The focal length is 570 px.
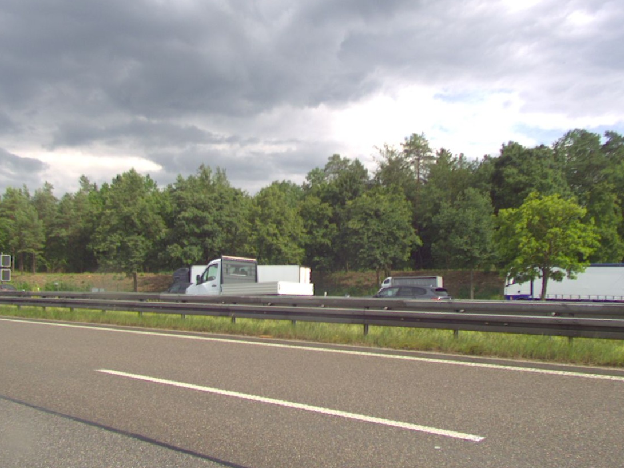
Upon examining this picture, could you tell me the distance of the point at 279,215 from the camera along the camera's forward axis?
68256mm

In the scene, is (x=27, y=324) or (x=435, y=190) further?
(x=435, y=190)

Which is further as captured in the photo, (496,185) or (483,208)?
(496,185)

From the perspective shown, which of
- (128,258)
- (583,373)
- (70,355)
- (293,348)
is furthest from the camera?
(128,258)

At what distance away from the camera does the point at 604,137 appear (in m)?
81.6

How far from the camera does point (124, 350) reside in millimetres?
11208

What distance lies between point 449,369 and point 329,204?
6662 cm

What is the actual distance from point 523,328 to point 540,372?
1320 mm

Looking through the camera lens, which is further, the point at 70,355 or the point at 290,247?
the point at 290,247

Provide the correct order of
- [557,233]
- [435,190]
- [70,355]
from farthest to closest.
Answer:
[435,190], [557,233], [70,355]

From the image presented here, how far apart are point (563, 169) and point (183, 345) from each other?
71199 mm

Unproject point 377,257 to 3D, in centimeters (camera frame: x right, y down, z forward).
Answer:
(684, 243, 6079)

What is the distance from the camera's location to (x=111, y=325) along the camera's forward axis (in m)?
16.5

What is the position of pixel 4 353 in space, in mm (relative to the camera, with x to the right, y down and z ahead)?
(-6087, 2297, 10730)

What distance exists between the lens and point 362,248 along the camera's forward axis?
61065mm

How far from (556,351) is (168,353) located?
677 cm

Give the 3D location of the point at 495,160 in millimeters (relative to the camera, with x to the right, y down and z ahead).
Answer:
(23352, -9045, 76467)

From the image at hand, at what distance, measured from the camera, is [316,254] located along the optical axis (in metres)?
73.3

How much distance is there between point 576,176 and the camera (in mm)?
75591

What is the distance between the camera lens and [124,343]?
12.3 meters

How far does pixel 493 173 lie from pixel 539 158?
4.80m

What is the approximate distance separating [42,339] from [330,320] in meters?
6.99

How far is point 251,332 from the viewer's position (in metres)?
13.3
